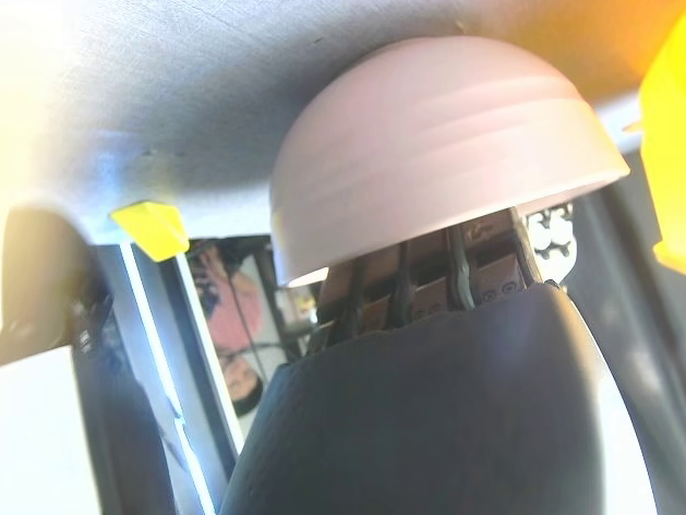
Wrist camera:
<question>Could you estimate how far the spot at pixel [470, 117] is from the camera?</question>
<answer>Around 9.8 cm.</answer>
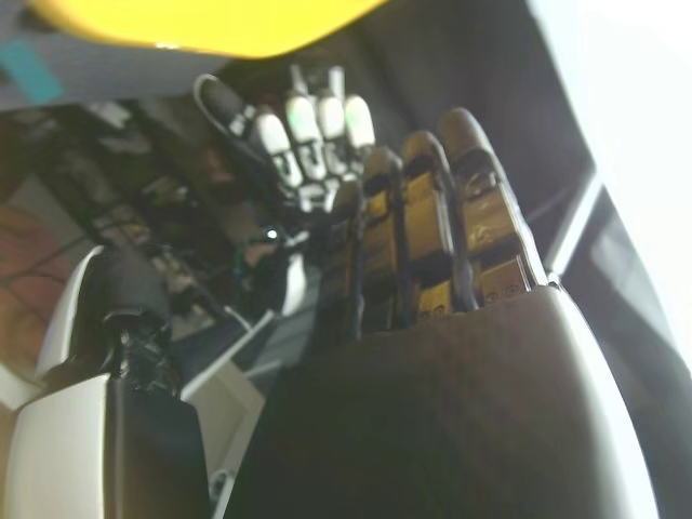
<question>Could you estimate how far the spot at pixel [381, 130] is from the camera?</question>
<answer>Around 80.3 cm.</answer>
